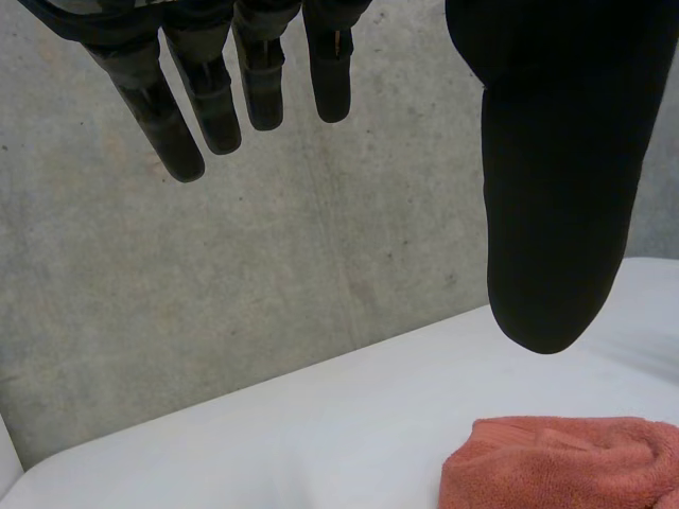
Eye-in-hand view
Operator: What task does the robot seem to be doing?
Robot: It seems to be reaching over a white table to handle a piece of cloth.
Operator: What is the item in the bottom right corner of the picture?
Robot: A reddish-orange towel
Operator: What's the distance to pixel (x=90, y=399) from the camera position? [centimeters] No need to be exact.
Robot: 67 centimetres
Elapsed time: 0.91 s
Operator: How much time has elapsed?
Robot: The elapsed time is 0.91 s.
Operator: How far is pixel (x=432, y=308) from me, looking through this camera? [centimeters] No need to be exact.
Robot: 81 centimetres
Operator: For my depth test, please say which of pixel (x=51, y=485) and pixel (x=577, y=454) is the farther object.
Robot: pixel (x=51, y=485)
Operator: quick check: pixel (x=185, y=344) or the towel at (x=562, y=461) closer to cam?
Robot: the towel at (x=562, y=461)
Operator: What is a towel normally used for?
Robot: It is normally used for drying or wiping things.
